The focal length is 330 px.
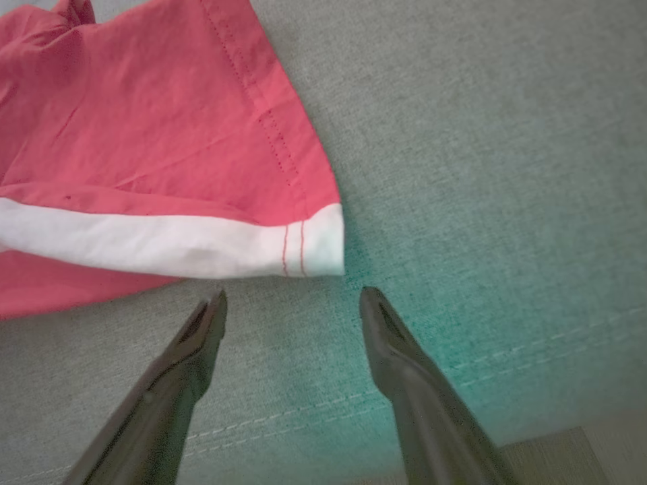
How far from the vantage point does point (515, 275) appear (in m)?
0.113

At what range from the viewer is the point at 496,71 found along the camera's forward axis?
0.412 ft

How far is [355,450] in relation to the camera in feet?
0.390

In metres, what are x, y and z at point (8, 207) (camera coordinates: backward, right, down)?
(-0.118, -0.123, -0.014)

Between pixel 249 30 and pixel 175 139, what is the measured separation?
0.052 m

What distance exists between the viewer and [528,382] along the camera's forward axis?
0.111 meters

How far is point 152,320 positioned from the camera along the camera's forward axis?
13.7 centimetres

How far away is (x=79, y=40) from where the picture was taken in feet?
0.440

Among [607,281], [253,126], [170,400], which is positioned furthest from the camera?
[253,126]

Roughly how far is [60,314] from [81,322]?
1.4cm

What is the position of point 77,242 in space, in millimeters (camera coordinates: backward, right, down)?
(-114, -90, 0)

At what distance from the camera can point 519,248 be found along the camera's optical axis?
0.114 meters

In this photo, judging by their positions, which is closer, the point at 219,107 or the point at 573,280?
the point at 573,280

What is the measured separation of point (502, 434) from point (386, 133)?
0.356 feet

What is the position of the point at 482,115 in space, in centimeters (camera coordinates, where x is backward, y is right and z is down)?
(-12.3, 5.6, -4.4)

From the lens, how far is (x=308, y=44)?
15.1 cm

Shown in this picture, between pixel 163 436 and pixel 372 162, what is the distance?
0.351 feet

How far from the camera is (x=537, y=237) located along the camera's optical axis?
0.371 feet

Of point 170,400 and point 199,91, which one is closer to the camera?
point 170,400

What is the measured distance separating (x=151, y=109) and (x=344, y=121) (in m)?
0.081

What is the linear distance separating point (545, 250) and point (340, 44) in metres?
0.113

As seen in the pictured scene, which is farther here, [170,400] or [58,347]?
[58,347]

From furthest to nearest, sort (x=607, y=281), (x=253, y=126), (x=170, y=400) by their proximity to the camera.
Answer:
(x=253, y=126) → (x=607, y=281) → (x=170, y=400)
